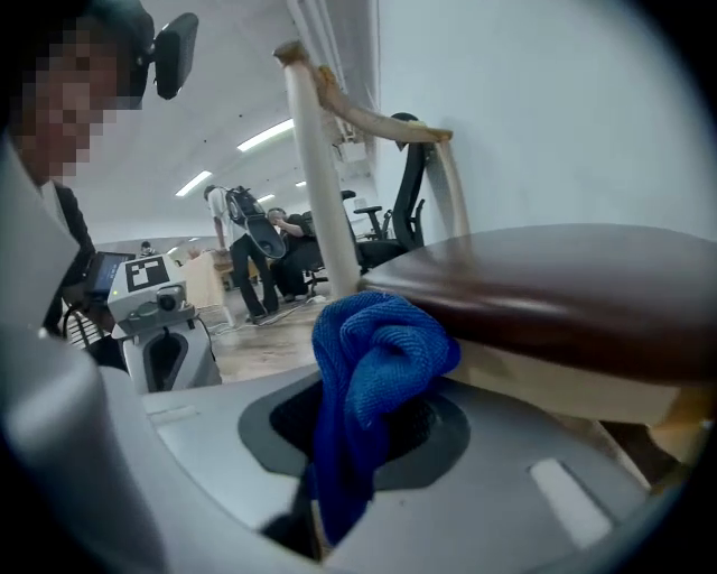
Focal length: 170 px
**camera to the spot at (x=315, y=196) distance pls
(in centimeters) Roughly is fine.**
12 cm or so.

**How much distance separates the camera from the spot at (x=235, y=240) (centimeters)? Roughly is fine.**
It's 143 cm away.

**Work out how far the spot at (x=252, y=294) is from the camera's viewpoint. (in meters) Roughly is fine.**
It's roughly 1.55 m from the lens.

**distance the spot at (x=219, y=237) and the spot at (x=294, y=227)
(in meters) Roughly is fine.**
About 0.83 m apart.

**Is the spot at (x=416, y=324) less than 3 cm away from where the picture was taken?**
no

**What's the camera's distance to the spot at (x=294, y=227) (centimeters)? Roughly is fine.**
I'd estimate 183 cm.

